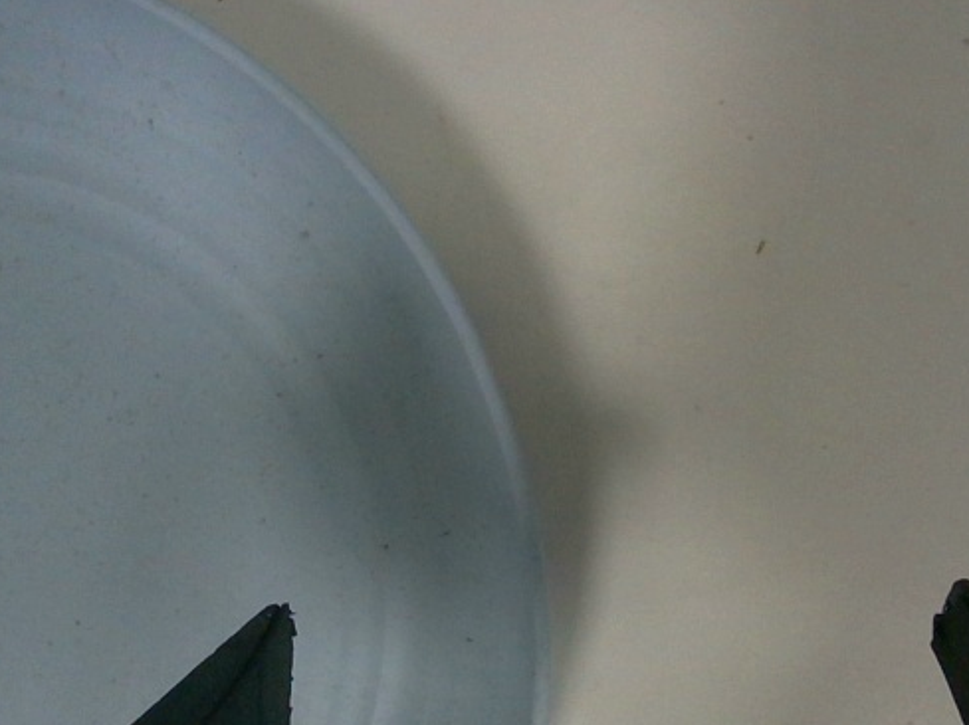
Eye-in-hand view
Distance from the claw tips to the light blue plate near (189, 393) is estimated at 3.3 inches.
